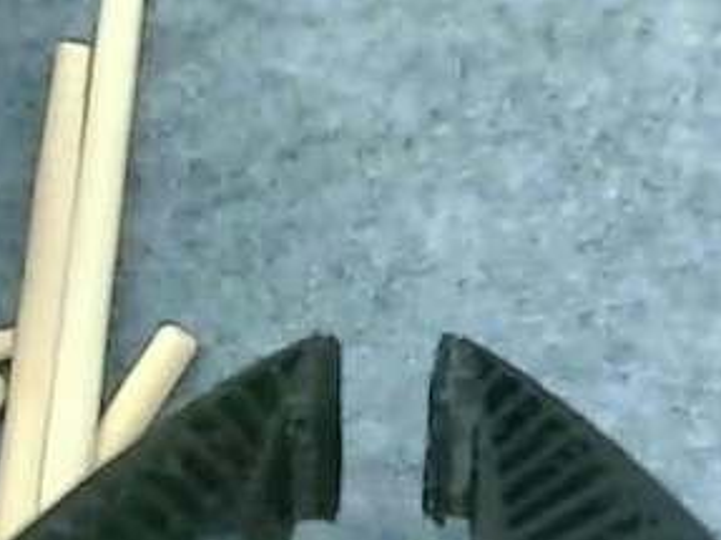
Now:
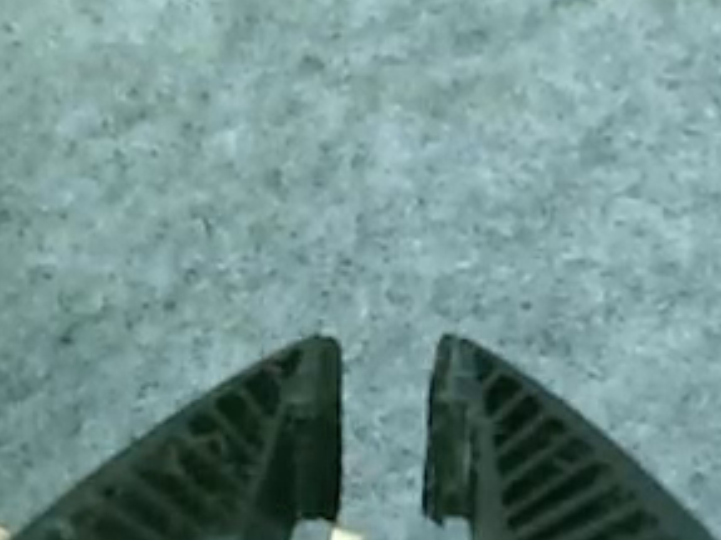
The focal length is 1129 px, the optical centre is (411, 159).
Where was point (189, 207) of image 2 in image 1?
[449, 43]
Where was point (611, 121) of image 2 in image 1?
out of view
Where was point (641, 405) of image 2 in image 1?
out of view
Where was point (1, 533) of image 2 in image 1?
[186, 336]
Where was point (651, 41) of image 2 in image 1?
out of view
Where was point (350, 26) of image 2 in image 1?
out of view
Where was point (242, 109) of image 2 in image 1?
out of view
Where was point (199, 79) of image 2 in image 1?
out of view
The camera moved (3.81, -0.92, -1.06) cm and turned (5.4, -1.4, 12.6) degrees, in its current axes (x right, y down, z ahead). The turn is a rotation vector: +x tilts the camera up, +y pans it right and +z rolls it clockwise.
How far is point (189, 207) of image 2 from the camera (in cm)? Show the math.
Same point in image 1: (449, 43)
Lens distortion: small
With the camera's turn undone = (449, 43) rotated by (-5.4, 1.4, -12.6) degrees = (462, 140)
Parallax in x = 462 − 189 = 273 px
Pixels from centre = 462 − 411 = 51 px
Depth = (focal length × move right − pixels from centre × move ahead) ÷ parallax = (1129 × 3.81 − 51 × (-1.06)) ÷ 273 = (4301.49 − (-54.06)) ÷ 273 = 4355.55 ÷ 273 = 16.0 cm
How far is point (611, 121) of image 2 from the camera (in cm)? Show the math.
Same point in image 1: out of view, so can't triangulate
Estimated depth ≈ 15.4 cm
